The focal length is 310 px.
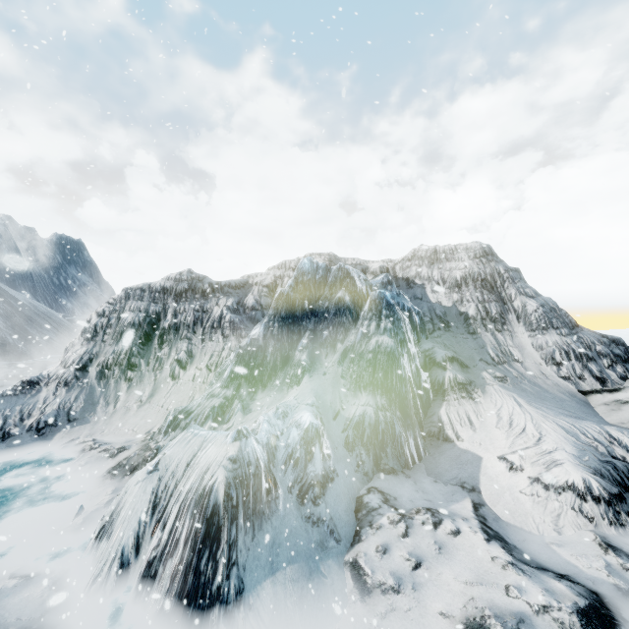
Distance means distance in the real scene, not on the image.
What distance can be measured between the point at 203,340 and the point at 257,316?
7.49 ft

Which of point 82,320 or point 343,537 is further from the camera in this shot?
point 82,320

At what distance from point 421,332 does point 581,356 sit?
14.8 feet

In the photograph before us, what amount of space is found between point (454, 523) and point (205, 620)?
11.7ft

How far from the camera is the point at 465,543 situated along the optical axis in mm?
4406

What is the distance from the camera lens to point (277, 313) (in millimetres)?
10234

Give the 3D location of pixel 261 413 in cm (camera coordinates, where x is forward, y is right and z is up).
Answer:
(760, -127, -239)

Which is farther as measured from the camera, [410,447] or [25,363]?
[25,363]

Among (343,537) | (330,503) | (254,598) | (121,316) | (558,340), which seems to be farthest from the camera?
(121,316)

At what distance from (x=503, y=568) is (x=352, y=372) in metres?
4.96

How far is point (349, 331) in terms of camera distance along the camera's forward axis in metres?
9.84

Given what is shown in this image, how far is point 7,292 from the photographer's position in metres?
30.5

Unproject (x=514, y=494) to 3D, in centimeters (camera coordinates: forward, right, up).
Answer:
(543, 345, -311)

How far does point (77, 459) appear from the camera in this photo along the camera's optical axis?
7883mm

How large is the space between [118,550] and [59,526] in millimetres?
1963

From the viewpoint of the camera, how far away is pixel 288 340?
969cm

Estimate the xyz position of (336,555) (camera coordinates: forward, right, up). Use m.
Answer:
(4.47, 0.31, -3.43)

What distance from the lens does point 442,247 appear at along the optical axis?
43.1 ft

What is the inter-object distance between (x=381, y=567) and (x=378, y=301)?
702 cm

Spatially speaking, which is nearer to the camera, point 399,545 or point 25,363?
point 399,545

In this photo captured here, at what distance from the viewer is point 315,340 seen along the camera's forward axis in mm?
9664

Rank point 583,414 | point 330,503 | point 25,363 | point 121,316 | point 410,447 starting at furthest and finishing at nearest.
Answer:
point 25,363, point 121,316, point 583,414, point 410,447, point 330,503

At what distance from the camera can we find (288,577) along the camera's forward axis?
412 centimetres
